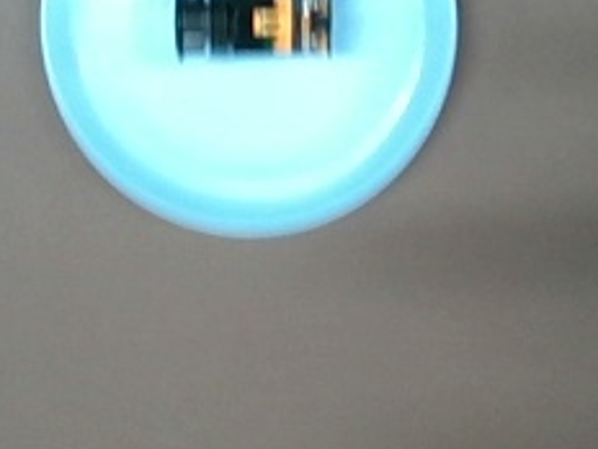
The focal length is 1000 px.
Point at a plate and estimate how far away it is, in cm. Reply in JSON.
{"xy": [215, 184], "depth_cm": 46.5}
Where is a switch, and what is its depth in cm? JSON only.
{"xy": [251, 24], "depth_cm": 42.1}
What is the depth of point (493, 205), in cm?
46.1
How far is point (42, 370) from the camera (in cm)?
50.0
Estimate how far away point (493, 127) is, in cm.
45.4
